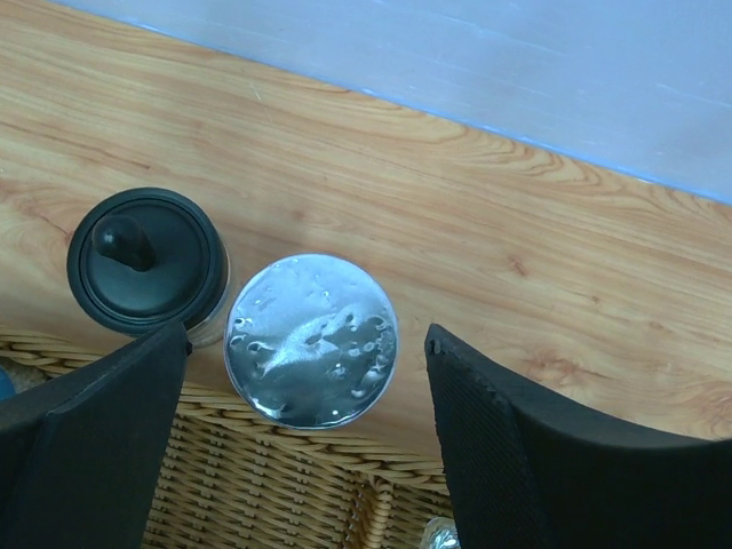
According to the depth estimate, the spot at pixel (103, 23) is 32 centimeters from the camera.
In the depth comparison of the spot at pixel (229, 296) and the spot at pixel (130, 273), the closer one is the spot at pixel (130, 273).
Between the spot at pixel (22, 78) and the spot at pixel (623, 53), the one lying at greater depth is the spot at pixel (22, 78).
